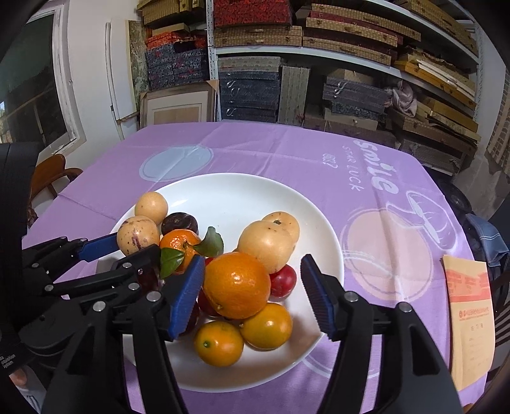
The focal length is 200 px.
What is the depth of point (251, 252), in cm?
14.4
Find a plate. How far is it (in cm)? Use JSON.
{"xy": [225, 202], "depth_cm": 26.3}
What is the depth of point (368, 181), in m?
0.326
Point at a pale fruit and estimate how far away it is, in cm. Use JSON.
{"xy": [270, 243], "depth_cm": 14.3}
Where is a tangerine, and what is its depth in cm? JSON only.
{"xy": [236, 281], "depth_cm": 11.4}
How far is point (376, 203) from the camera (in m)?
0.278
